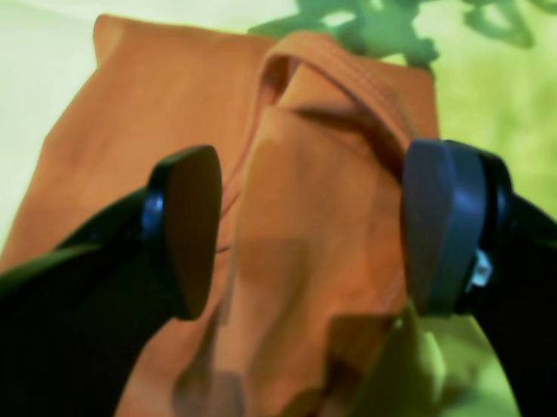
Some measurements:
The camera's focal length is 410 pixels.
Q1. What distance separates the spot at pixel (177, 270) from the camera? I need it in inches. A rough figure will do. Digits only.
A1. 4

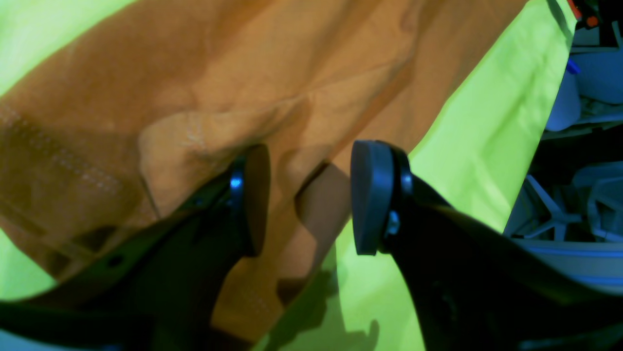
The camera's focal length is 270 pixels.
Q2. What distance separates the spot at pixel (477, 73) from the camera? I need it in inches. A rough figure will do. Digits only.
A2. 10

